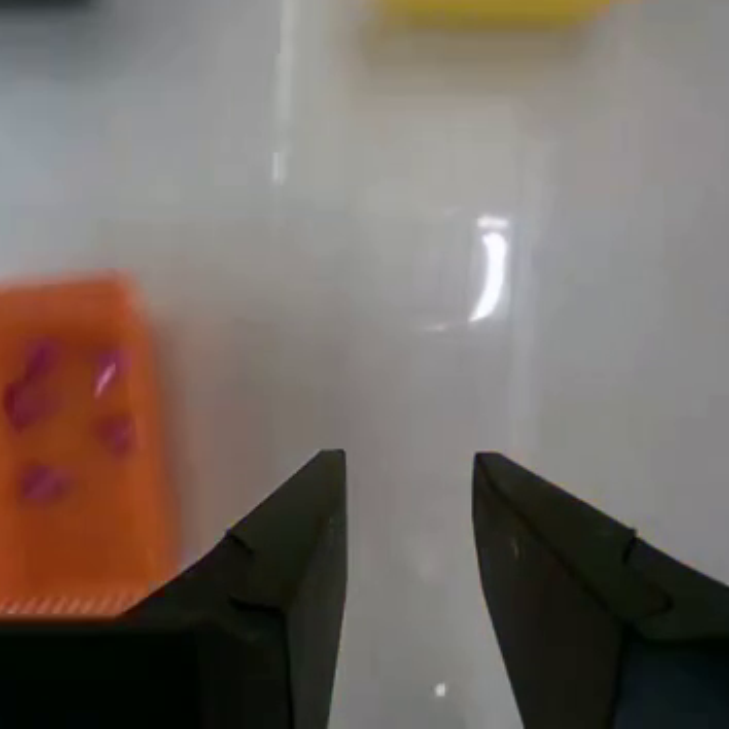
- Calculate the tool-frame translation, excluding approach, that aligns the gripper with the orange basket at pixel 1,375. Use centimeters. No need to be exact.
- Shift 17 centimeters to the left and 5 centimeters down.
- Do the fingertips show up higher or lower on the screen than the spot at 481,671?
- In the photo, the fingertips appear higher than the spot at 481,671.
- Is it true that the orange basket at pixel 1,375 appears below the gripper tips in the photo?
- No.
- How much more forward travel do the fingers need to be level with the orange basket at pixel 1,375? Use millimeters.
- 185 millimeters or so.
